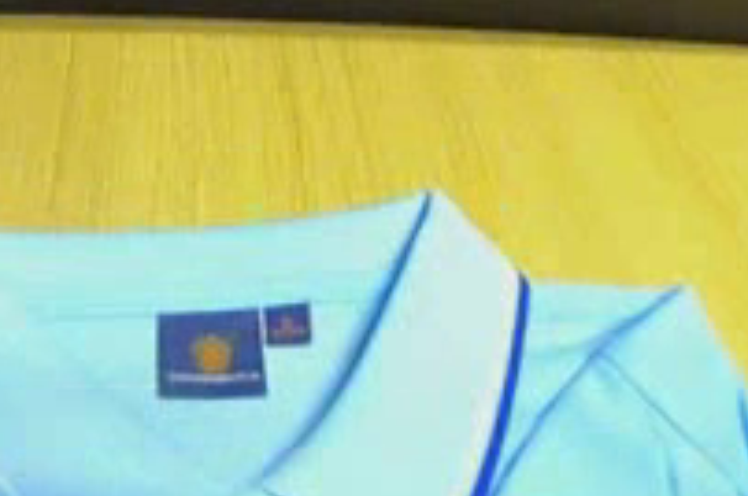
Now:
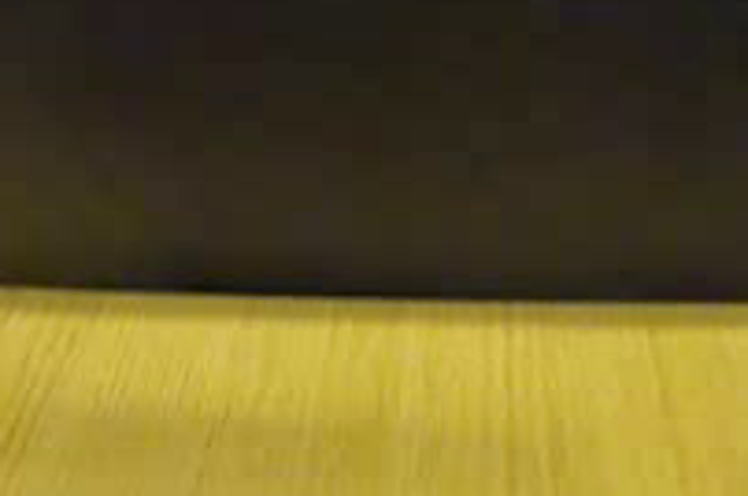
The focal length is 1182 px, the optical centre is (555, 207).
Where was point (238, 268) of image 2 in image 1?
out of view
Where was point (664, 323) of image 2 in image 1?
[57, 27]
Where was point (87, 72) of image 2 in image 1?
out of view
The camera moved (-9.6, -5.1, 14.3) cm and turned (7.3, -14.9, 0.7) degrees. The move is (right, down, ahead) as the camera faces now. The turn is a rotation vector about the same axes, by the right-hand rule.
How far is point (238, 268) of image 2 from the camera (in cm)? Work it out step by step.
Match in image 1: out of view, so can't triangulate
Estimated depth ≈ 27.2 cm
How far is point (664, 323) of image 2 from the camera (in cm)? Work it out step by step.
Match in image 1: (57, 27)
Lens distortion: too large to triangulate
Estimated depth ≈ 28.4 cm
